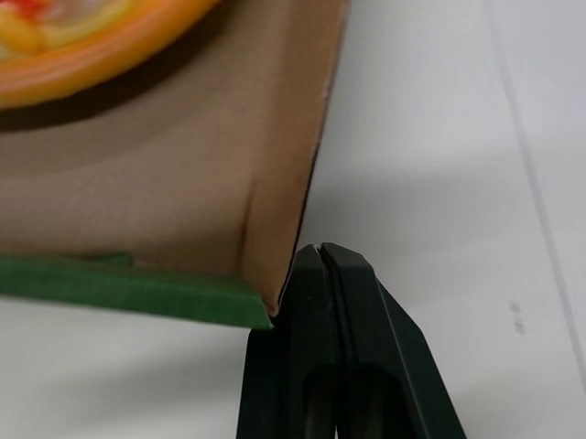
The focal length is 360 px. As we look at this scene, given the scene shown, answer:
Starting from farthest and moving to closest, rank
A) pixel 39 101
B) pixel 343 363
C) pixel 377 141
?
1. pixel 377 141
2. pixel 39 101
3. pixel 343 363

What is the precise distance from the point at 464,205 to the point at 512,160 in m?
0.030

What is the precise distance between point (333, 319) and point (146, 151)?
0.081m

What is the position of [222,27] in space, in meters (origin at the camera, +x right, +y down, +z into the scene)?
(-0.023, -0.064, 0.115)

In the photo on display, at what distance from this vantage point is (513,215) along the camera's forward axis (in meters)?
0.137

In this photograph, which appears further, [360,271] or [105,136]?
[105,136]

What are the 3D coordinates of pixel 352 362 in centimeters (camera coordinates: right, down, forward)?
(1.0, 2.3, 5.9)

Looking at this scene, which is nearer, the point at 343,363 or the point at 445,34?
the point at 343,363

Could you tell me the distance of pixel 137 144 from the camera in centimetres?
11.1

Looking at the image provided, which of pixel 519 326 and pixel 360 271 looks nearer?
pixel 360 271

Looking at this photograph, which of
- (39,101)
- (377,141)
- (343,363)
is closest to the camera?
(343,363)

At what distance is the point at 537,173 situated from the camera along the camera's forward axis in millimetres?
142

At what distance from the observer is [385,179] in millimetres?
123

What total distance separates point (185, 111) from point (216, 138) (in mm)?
13

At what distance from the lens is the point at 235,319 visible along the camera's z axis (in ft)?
0.223

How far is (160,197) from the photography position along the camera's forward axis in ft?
0.373

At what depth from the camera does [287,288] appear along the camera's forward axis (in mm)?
70

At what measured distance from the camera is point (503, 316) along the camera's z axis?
131 mm

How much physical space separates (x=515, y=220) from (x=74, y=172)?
0.157 m

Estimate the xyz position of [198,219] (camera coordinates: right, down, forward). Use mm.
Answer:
(-31, -1, 115)

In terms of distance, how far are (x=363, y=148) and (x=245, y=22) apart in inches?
2.23

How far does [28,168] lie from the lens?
4.16 inches

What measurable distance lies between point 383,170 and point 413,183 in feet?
0.042
